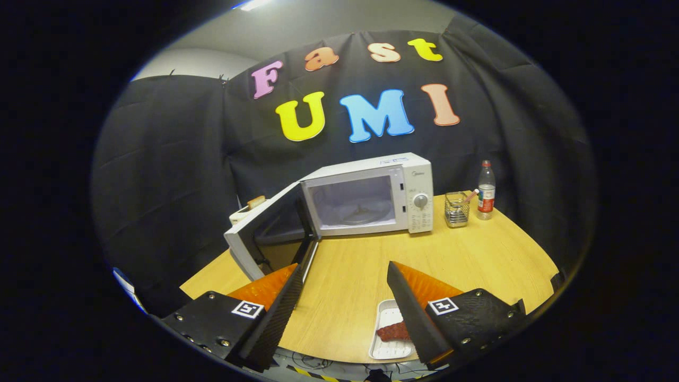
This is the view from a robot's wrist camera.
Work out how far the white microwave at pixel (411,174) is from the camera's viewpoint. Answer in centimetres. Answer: The white microwave at pixel (411,174) sits about 42.2 centimetres away.
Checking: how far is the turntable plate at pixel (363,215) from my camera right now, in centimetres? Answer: Its depth is about 62.3 centimetres.
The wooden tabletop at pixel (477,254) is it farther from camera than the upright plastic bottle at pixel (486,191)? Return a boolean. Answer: False
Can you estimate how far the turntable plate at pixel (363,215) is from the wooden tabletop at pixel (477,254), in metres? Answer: Looks like 0.415 metres.
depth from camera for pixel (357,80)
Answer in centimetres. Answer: Close to 74.9 centimetres.
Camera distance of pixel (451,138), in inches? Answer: Roughly 29.2 inches from the viewpoint.
